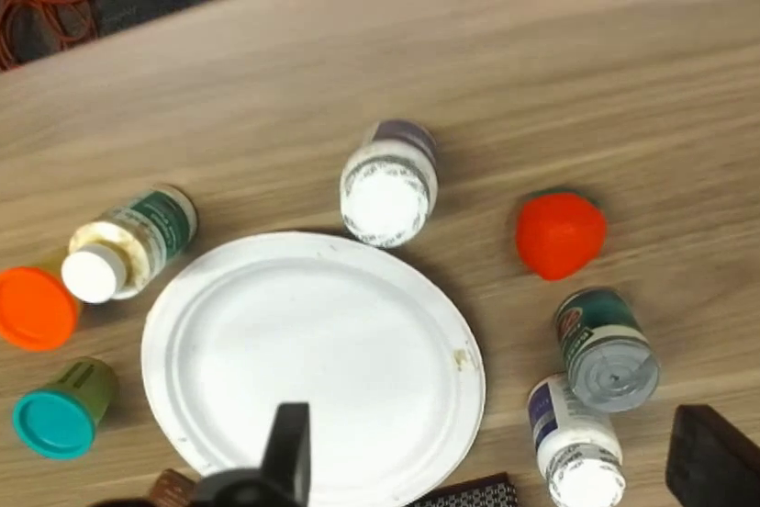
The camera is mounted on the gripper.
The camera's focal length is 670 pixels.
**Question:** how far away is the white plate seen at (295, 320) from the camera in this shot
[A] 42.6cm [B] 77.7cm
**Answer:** A

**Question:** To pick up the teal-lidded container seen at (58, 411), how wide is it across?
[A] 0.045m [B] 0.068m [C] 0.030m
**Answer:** A

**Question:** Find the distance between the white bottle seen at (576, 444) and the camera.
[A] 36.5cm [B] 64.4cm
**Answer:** A

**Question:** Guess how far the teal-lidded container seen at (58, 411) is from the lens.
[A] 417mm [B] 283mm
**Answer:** A

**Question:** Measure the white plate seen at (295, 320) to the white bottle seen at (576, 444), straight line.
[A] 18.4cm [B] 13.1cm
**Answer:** A

